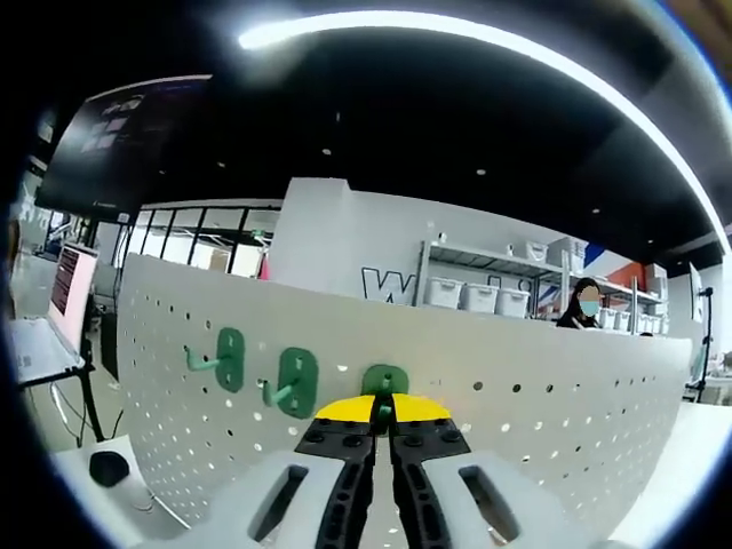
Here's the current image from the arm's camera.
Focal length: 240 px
1. What's the distance to the surface at (x=480, y=257) from the camera position?
Looks like 2225 millimetres.
2. Checking: how far is the surface at (x=523, y=311) from my camera right now?
About 2056 millimetres from the camera.
3. Compute the depth of the pegboard located at (x=538, y=400) in camera coordinates.
The depth is 111 millimetres.
4. Distance of the surface at (x=446, y=428) from the lens?
That's 74 millimetres.
